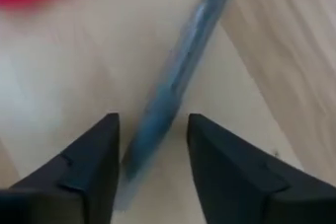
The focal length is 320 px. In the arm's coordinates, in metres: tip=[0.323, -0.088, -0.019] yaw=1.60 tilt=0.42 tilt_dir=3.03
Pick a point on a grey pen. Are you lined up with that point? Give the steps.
Grey pen: pixel (199, 43)
Going straight down, the gripper lands at: (156, 130)
Gap right in the picture ≈ 0.013 m
Gap up in the picture ≈ 0.029 m
Picture right, in the arm's axes = (cos(yaw), sin(yaw)) = (cos(1.60), sin(1.60)) = (-0.029, 1.000)
Picture up, in the arm's axes = (-sin(yaw), cos(yaw)) = (-1.000, -0.029)
Move = gap right * picture right + gap up * picture up = 0.013 * (-0.029, 1.000) + 0.029 * (-1.000, -0.029) = (-0.029, 0.012) m
New position = tip + move = (0.323, -0.088) + (-0.029, 0.012) = (0.294, -0.076) m
Length of the move = sqrt((-0.029)^2 + 0.012^2) = 0.031 m
Lined up (within 0.02 m)? 0.031 >= 0.02, so no
